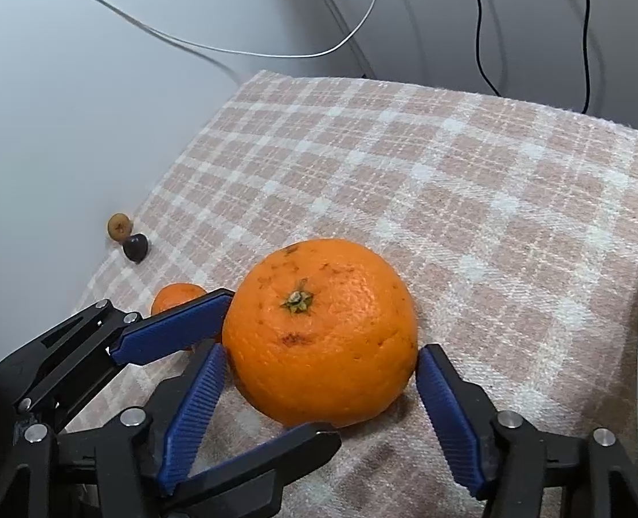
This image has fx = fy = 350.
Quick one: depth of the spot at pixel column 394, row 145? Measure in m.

0.198 m

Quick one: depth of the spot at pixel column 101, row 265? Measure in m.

0.315 m

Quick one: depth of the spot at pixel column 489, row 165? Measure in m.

0.162 m

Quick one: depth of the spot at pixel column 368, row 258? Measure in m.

0.118 m

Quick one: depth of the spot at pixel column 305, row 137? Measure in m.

0.246 m

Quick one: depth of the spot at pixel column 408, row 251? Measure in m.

0.162 m

